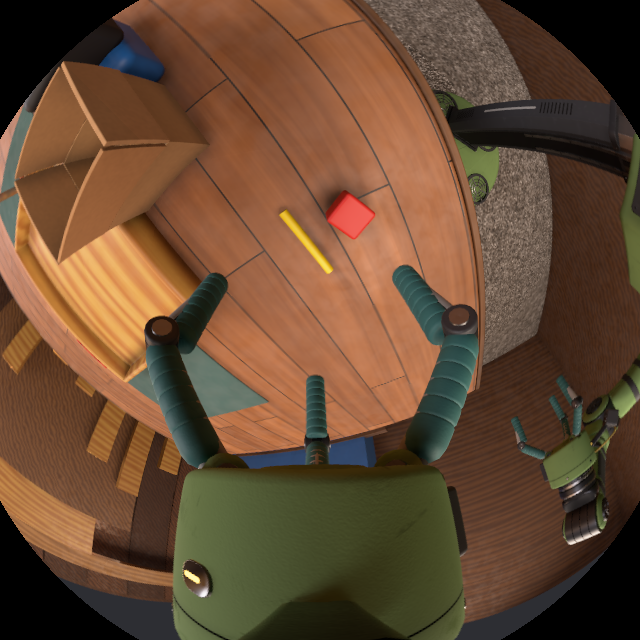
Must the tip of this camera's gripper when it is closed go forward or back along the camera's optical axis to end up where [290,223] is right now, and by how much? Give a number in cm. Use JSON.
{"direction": "forward", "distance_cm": 11.4}

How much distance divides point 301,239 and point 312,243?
0.048ft

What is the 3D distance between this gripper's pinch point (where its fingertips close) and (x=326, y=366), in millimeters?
312

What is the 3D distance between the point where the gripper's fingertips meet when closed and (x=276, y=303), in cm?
21.1

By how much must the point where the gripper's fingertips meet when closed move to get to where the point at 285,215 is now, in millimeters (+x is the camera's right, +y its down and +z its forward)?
(-35, -122, 107)

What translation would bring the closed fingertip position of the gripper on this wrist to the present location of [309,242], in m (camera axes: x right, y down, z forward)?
(-0.008, -0.095, 0.131)

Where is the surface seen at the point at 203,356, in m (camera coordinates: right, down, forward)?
(-0.234, 0.073, 0.398)

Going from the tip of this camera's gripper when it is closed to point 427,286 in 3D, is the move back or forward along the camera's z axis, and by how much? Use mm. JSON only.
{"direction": "back", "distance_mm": 40}

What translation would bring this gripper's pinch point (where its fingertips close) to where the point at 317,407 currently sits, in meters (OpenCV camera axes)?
(0.003, 0.059, 0.010)

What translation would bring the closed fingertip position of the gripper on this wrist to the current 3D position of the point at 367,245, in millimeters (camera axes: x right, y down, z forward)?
(67, -98, 146)

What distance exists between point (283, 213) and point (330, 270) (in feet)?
0.314

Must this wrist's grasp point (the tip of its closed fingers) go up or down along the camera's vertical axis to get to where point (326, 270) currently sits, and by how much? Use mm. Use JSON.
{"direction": "up", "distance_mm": 65}

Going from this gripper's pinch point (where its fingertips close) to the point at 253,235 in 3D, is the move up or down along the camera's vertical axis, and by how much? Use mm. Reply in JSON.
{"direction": "up", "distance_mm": 108}

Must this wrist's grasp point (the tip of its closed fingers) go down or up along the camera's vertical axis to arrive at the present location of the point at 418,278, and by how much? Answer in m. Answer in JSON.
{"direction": "up", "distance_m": 0.019}

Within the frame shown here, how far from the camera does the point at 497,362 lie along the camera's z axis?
1696 millimetres

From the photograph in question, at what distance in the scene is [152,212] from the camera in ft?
0.729

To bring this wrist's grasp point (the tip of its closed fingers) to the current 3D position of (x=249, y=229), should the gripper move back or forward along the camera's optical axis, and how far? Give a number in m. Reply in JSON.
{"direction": "forward", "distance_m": 0.126}

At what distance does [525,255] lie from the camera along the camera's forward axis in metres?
1.033

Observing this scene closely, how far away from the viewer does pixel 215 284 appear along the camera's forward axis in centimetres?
9.9
